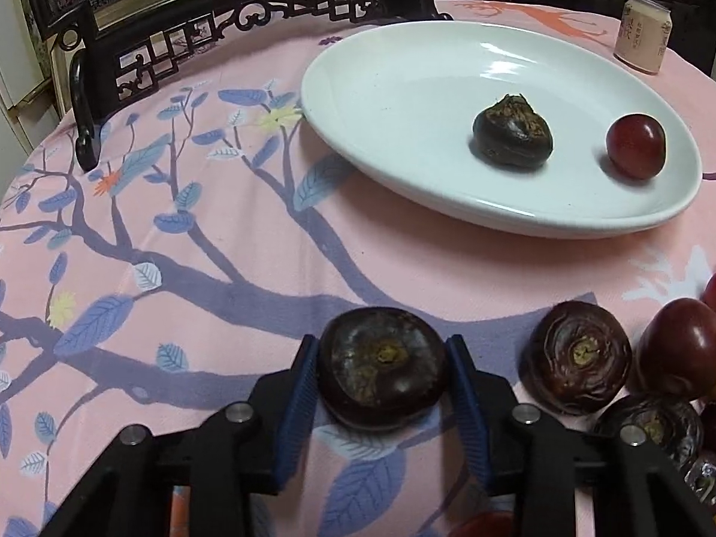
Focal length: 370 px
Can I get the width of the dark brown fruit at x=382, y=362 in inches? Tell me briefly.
Maybe 1.5 in.

